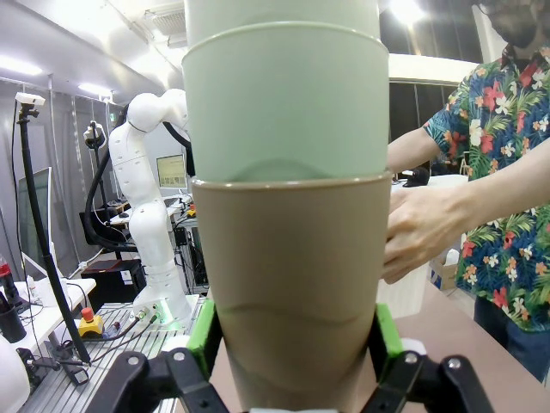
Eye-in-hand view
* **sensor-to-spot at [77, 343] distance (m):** 0.58
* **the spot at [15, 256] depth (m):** 2.49
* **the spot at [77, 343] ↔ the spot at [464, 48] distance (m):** 7.03
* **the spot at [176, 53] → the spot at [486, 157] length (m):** 3.88
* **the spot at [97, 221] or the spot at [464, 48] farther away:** spot at [464, 48]
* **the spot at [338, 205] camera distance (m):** 0.09
